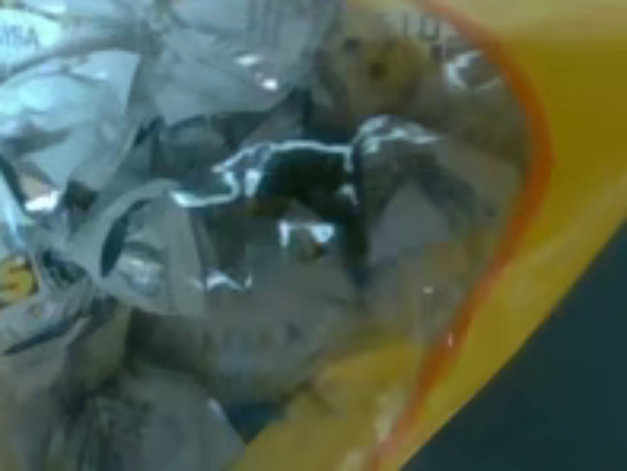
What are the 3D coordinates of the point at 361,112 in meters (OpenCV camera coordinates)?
(0.004, -0.012, 0.106)

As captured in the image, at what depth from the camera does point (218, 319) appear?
95 millimetres

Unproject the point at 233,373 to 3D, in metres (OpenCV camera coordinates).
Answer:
(-0.007, 0.012, 0.094)

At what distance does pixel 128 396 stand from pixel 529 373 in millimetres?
203

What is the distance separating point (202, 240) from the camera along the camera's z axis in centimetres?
9.6

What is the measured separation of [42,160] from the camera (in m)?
0.095

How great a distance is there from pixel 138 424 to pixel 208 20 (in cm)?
4.1

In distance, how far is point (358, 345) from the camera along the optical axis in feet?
0.324

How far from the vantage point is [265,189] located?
100 mm

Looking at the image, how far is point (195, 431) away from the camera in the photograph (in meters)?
0.091

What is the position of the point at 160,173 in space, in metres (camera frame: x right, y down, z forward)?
(-0.014, -0.006, 0.097)

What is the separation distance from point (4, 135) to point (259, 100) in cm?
2.5

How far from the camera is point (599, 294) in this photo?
30.5 cm

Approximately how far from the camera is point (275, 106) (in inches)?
4.06

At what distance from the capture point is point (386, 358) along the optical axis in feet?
0.326

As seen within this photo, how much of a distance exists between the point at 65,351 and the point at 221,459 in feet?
0.055

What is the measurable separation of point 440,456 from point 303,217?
0.167 meters
